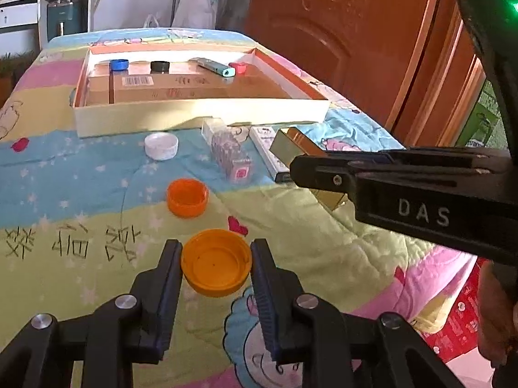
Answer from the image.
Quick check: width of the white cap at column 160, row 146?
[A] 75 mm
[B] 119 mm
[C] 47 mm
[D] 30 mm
[D]
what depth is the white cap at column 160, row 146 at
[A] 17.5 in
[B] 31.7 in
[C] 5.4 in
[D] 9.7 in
[D]
